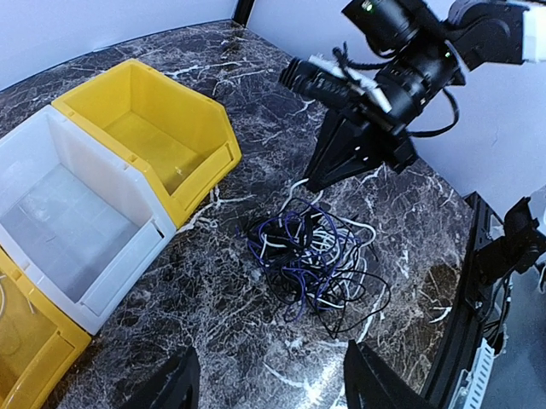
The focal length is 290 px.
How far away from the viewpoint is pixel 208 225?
0.303 m

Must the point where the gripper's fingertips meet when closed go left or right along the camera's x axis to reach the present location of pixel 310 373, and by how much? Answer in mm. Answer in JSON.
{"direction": "right", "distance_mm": 40}

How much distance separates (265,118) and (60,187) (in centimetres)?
30.0

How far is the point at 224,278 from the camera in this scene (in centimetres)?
27.8

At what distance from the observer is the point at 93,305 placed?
18.7 centimetres

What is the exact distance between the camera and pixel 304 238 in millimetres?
302

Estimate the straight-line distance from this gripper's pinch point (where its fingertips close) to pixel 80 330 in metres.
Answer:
0.167

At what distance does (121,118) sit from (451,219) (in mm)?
553

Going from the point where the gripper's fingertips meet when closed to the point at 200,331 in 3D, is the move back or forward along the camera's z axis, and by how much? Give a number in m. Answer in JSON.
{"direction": "forward", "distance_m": 0.149}

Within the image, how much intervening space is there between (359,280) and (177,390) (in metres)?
0.293

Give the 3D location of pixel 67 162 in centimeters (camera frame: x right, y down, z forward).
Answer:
(-21.4, -4.7, 26.4)

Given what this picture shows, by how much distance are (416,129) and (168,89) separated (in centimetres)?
51.9

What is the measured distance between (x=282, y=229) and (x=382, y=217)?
173 millimetres

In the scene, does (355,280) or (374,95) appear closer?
(374,95)

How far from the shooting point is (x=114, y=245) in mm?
255

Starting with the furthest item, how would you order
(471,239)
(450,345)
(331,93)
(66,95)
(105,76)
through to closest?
(471,239) → (450,345) → (105,76) → (66,95) → (331,93)

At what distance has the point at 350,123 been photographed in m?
0.243

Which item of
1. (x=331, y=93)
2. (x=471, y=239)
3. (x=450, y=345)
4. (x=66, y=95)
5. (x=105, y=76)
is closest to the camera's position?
(x=331, y=93)

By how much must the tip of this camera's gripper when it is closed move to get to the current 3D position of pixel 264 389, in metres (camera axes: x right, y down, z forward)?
(-0.003, 0.112, 0.136)

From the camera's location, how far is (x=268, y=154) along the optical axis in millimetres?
387

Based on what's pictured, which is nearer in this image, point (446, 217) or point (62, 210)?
point (62, 210)

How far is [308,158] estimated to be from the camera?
40.9cm

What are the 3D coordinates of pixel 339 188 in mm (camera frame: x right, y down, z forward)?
(101, -23, 395)

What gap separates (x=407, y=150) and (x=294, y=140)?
207 millimetres

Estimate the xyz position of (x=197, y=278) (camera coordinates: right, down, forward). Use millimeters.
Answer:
(-65, 69, 268)

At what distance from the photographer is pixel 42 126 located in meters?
0.222

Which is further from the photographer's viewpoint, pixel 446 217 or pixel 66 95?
pixel 446 217
